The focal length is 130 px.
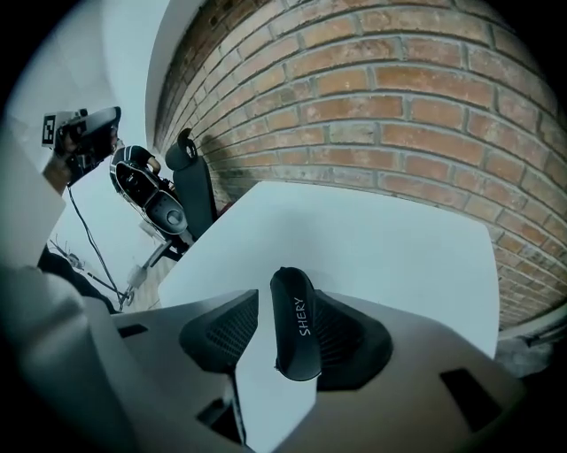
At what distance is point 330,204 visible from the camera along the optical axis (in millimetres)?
357

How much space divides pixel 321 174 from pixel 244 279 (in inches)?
14.29

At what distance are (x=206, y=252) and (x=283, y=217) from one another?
9.83 inches

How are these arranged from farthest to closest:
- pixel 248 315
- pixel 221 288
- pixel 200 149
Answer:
pixel 200 149
pixel 221 288
pixel 248 315

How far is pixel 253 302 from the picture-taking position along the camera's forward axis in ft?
0.317

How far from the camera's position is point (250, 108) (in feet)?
1.106

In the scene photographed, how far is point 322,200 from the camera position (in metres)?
0.380

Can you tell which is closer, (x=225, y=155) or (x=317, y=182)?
(x=317, y=182)

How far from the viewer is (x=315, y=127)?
292 millimetres

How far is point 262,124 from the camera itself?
0.365m

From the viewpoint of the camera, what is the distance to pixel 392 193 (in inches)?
11.57

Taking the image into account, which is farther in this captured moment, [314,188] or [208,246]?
[314,188]

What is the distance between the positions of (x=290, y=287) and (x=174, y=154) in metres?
0.783

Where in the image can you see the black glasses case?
(299,341)

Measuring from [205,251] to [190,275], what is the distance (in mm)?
83

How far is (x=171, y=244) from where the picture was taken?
76.8cm

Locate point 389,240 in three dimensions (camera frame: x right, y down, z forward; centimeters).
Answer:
(21.6, 2.7, 23.9)

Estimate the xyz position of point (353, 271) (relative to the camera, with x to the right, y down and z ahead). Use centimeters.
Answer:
(12.4, 8.1, 22.3)
